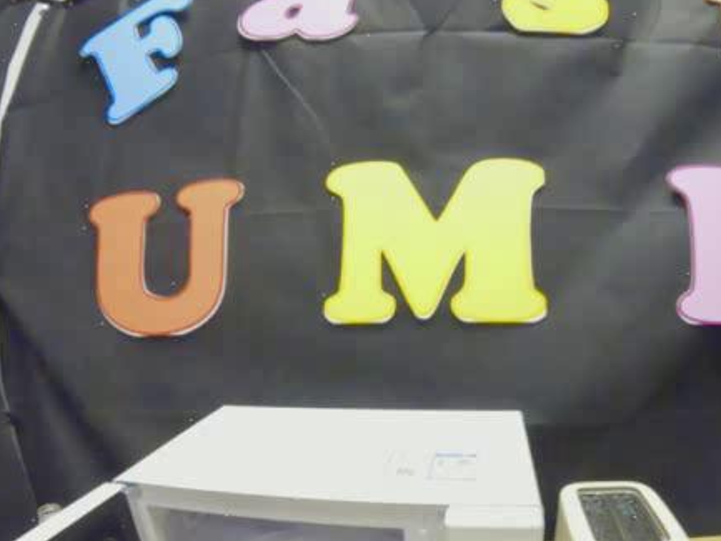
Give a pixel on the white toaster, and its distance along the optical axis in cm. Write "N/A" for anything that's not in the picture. (x=623, y=540), 44.0 cm
